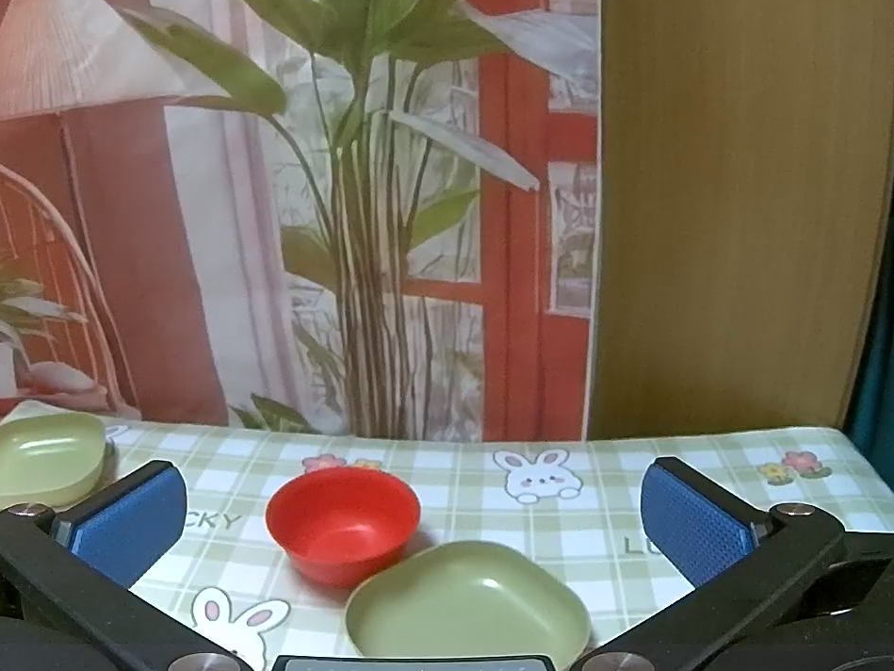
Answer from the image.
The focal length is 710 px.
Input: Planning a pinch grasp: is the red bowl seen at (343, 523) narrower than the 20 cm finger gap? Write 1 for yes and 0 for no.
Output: 1
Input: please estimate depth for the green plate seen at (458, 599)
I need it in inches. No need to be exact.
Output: 19 in.
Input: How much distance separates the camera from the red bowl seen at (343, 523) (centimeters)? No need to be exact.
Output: 55 cm.
